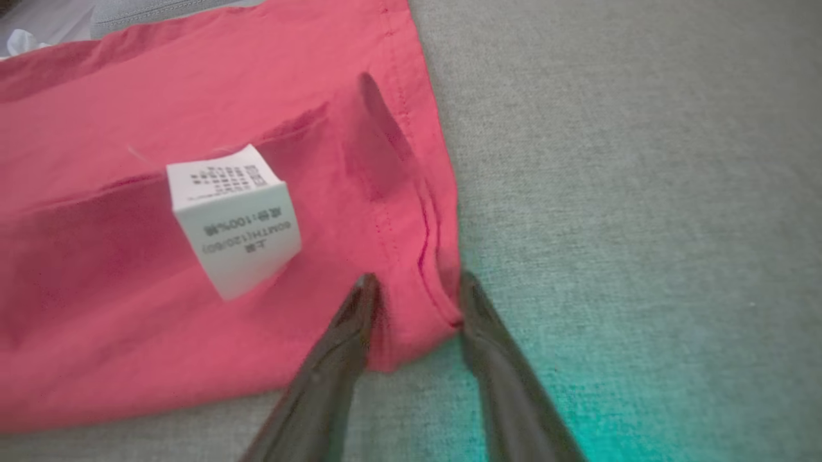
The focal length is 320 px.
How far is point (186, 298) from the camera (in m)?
0.109
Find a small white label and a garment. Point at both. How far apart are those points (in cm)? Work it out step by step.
Small white label: at (234, 219), depth ≈ 8.5 cm
Garment: at (411, 321), depth ≈ 9.5 cm
Gap across the image ≈ 5.6 cm
Depth gap = 9.5 − 8.5 = 1.0 cm
Total distance = √(gap across the image² + depth gap²) = √(5.6² + 1.0²) = 5.7 cm
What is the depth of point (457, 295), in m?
0.098
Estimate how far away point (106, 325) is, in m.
0.106
